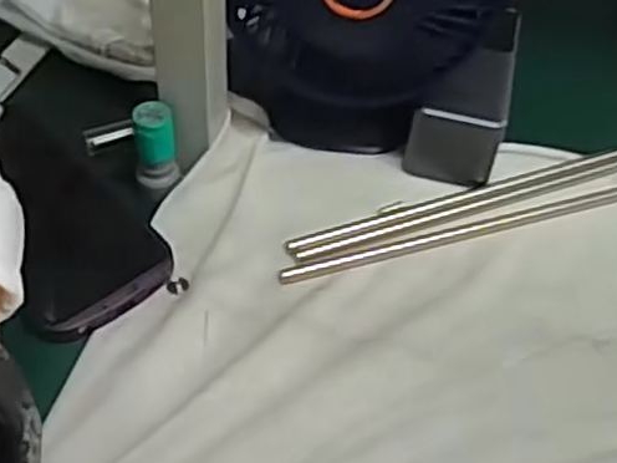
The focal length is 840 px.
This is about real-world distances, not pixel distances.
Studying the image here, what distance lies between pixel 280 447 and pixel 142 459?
0.200 ft

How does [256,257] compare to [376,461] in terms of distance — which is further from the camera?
[256,257]

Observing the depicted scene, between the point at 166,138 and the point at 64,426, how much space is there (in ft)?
0.522

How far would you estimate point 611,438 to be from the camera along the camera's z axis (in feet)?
1.301

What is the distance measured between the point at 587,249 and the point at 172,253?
232 millimetres

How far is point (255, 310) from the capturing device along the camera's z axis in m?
0.427

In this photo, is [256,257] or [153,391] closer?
[153,391]

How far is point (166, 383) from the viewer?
1.293 feet

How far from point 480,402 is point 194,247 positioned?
0.554ft

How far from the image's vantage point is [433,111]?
18.59 inches

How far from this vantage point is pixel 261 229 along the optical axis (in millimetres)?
463

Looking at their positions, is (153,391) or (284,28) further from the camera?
(284,28)

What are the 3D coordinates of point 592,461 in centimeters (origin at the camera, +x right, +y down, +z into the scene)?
(13.2, 10.6, 38.8)

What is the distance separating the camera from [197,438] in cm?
37.5

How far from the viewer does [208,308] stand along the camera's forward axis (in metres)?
0.426

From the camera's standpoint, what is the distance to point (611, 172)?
1.678ft

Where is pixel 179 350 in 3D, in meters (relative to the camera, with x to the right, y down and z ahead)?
(-0.063, 0.058, 0.408)

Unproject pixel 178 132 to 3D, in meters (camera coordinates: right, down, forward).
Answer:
(-0.071, -0.054, 0.456)

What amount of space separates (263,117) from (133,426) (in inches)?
8.65

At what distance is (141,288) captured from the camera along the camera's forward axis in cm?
42.5
